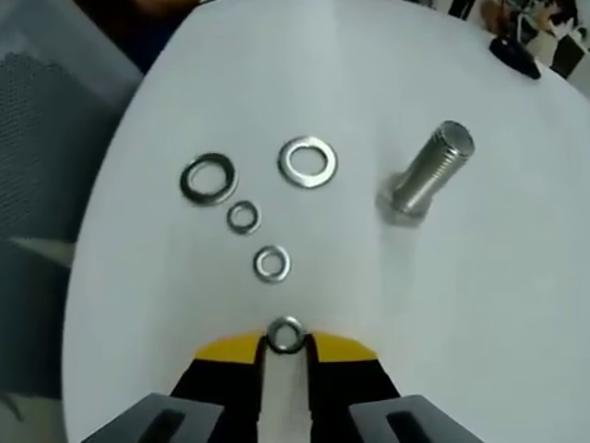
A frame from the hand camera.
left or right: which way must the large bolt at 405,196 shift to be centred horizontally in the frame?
left
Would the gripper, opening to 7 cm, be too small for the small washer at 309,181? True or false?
false
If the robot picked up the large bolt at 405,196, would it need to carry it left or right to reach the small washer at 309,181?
left
